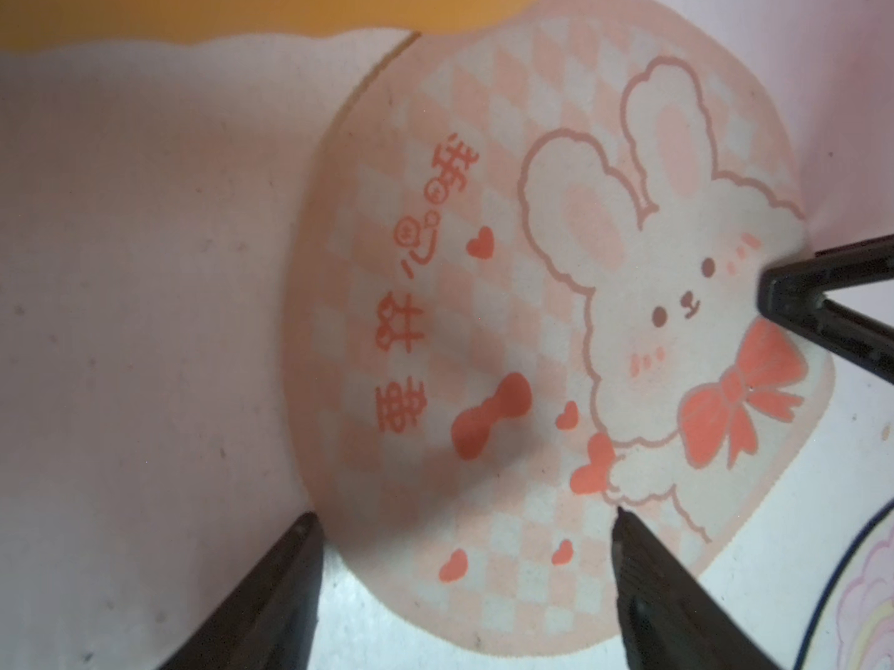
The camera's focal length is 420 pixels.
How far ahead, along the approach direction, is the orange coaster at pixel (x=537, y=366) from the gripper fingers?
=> Looks like 3.2 centimetres.
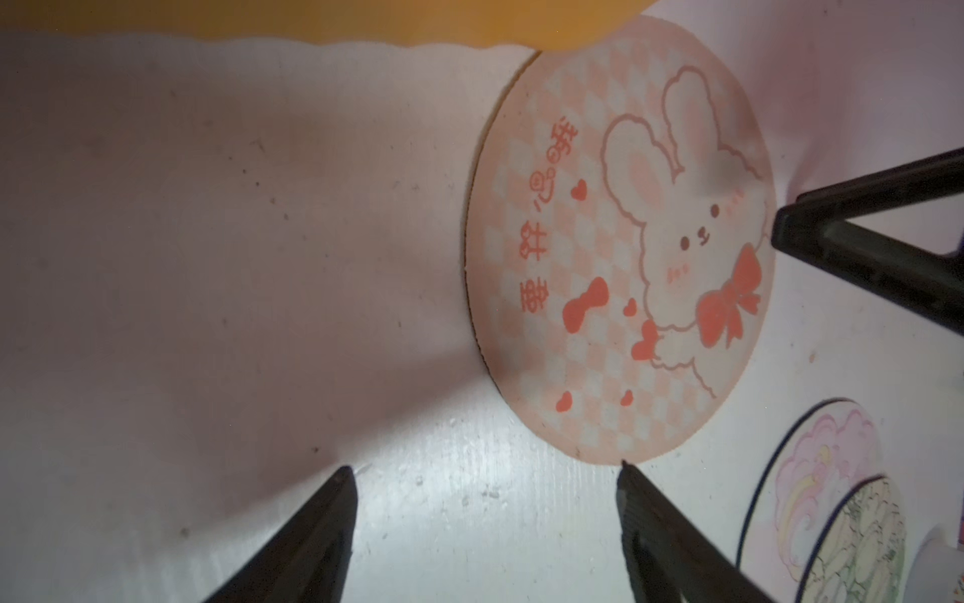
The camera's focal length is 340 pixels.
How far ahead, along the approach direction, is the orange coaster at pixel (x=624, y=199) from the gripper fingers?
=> Looks like 8.0 centimetres.
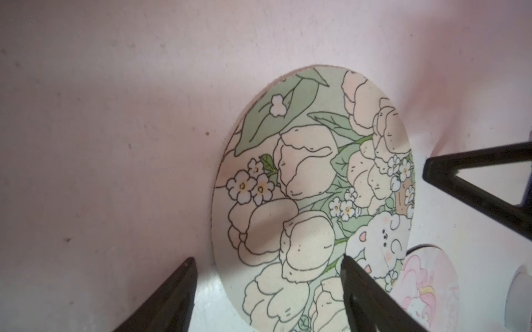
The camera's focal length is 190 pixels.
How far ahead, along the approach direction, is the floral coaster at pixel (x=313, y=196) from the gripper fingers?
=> Looks like 3.9 centimetres.
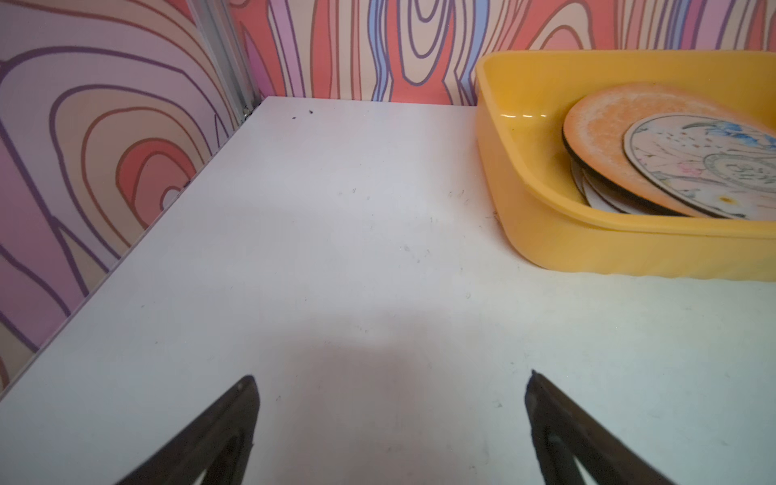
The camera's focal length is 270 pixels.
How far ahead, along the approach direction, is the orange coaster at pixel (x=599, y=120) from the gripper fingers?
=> Looks like 24.6 centimetres.
